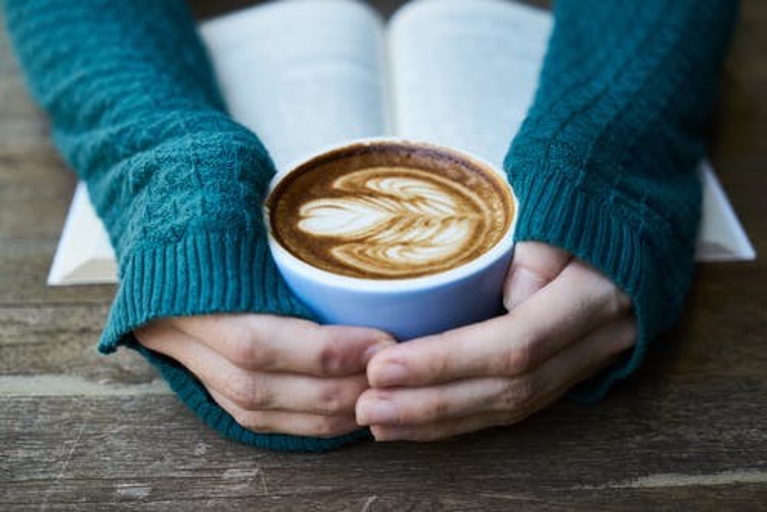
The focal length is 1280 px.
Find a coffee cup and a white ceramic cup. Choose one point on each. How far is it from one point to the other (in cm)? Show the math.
Coffee cup: at (393, 235), depth ≈ 55.5 cm
White ceramic cup: at (404, 295), depth ≈ 51.1 cm
Offset in the image plane ≈ 2.5 cm
Depth offset = 55.5 - 51.1 = 4.4 cm
Distance = √(offset in the image plane² + depth offset²) = √(2.5² + 4.4²) = 5.1 cm
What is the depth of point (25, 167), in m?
0.733
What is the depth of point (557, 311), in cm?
52.8
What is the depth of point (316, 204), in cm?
56.7
